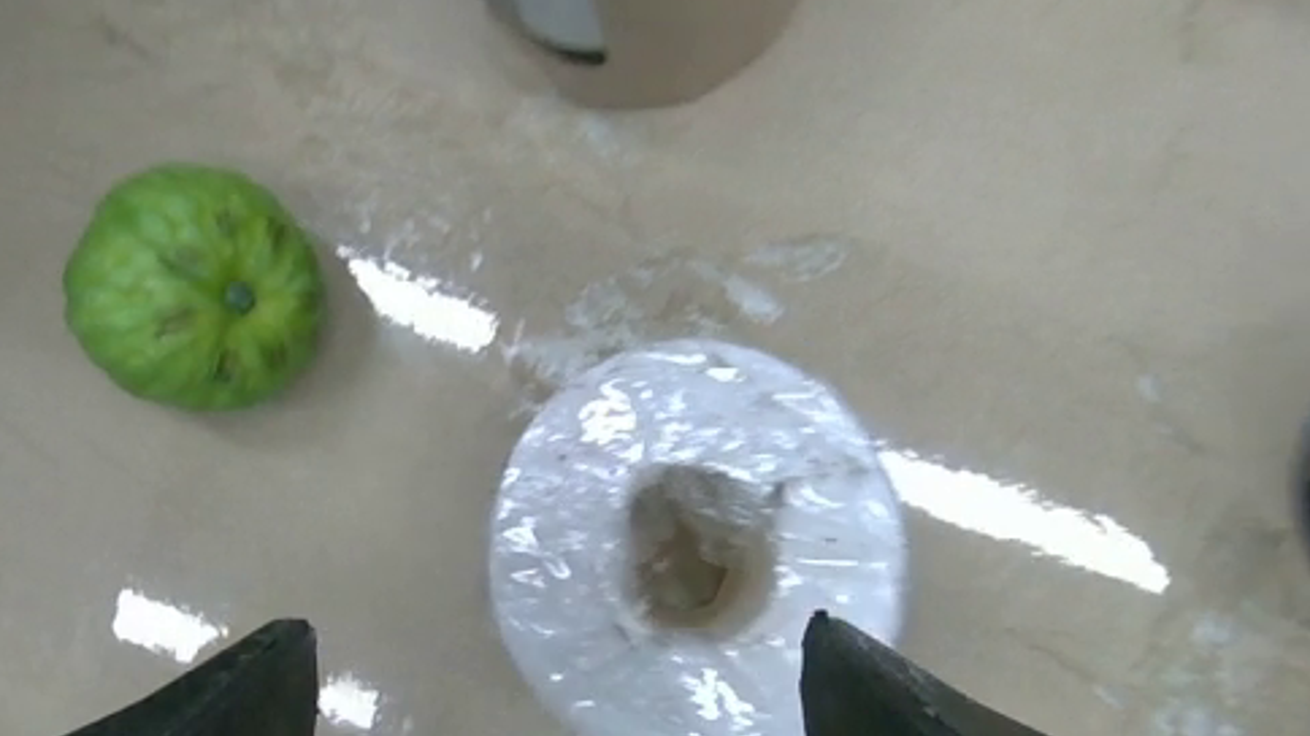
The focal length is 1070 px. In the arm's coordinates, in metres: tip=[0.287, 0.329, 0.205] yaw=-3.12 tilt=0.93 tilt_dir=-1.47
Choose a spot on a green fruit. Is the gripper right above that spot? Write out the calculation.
Green fruit: pixel (193, 280)
Going straight down, the gripper lands at: (600, 612)
Error right in the image ≈ -0.116 m
Error up in the image ≈ 0.089 m
Image right, in the arm's axes = (cos(yaw), sin(yaw)) = (cos(-3.12), sin(-3.12)) = (-1.000, -0.022)
Image up, in the arm's axes = (-sin(yaw), cos(yaw)) = (0.022, -1.000)
Move = error right × image right + error up × image up = -0.116 × (-1.000, -0.022) + 0.089 × (0.022, -1.000) = (0.118, -0.086) m
New position = tip + move = (0.287, 0.329) + (0.118, -0.086) = (0.405, 0.243) m
Length of the move = √(0.118² + (-0.086)²) = 0.146 m
Lined up (within 0.02 m)? 0.146 ≥ 0.02, so no
